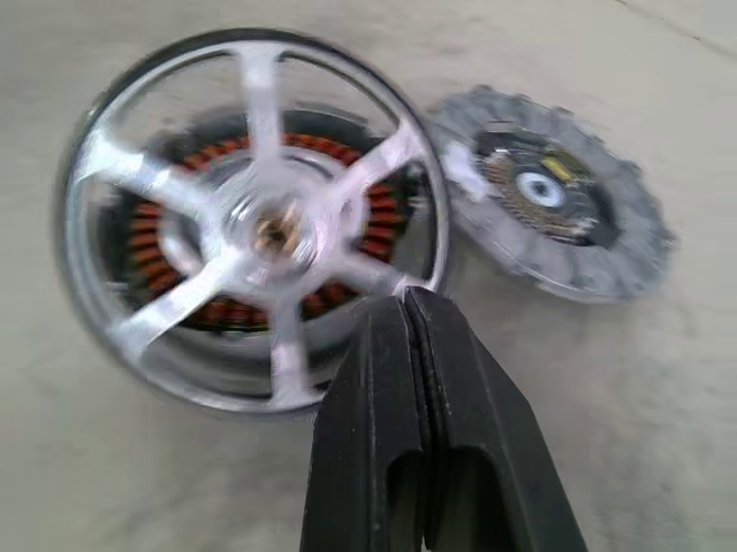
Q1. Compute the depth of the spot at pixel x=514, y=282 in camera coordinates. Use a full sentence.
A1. In this image, the depth of the spot at pixel x=514, y=282 is roughly 149 mm.

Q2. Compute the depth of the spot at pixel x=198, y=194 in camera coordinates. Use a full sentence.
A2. In this image, the depth of the spot at pixel x=198, y=194 is roughly 103 mm.

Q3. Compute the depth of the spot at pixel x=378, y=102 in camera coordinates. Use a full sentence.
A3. In this image, the depth of the spot at pixel x=378, y=102 is roughly 118 mm.

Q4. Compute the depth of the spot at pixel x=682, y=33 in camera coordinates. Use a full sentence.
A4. In this image, the depth of the spot at pixel x=682, y=33 is roughly 231 mm.

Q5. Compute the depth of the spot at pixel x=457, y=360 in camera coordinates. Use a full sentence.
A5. In this image, the depth of the spot at pixel x=457, y=360 is roughly 68 mm.

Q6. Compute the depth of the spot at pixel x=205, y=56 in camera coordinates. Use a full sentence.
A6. In this image, the depth of the spot at pixel x=205, y=56 is roughly 105 mm.

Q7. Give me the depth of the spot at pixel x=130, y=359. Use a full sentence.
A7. From the lens, the spot at pixel x=130, y=359 is about 100 mm away.

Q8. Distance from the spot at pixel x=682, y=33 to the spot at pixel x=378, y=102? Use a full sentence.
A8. The straight-line distance between the spot at pixel x=378, y=102 and the spot at pixel x=682, y=33 is 211 mm.

